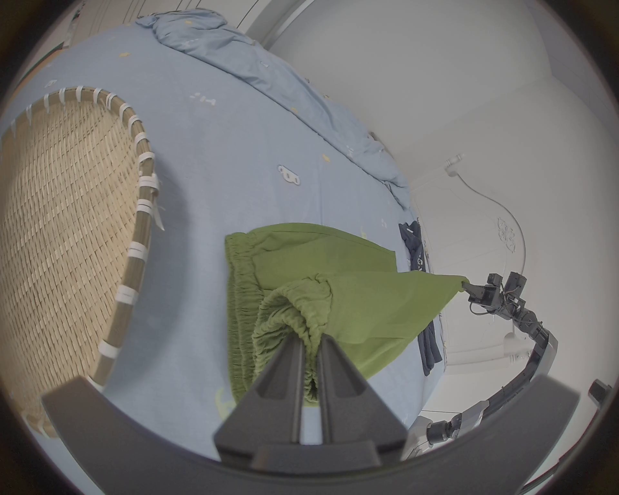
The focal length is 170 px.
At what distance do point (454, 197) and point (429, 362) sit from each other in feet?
3.59

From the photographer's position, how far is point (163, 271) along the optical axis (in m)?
0.13

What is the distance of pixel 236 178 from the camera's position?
0.22 metres

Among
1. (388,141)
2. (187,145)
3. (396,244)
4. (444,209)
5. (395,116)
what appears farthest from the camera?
(388,141)

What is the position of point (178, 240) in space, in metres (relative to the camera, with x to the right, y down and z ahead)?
(-0.135, -0.007, 0.145)

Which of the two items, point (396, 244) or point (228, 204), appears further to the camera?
point (396, 244)

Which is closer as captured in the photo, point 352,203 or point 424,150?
point 352,203

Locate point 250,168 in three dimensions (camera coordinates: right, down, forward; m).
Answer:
(-0.093, -0.126, 0.240)

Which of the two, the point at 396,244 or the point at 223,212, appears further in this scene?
the point at 396,244

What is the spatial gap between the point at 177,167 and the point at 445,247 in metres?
1.31

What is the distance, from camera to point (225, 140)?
221mm

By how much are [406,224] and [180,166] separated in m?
0.91

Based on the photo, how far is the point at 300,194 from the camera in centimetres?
29.9

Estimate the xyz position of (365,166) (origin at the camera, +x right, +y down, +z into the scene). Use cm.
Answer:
(22.6, -32.9, 61.1)

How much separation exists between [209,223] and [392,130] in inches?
73.09

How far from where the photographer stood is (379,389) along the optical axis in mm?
273

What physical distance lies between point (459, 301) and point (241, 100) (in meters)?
1.33

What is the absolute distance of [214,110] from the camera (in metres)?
0.22

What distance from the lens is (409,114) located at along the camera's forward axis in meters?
1.13

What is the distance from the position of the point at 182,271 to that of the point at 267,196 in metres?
0.16

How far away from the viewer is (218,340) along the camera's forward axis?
0.14 meters

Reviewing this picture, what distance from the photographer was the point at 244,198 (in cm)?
21.7

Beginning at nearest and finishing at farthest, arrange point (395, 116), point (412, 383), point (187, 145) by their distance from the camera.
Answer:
point (187, 145) < point (412, 383) < point (395, 116)
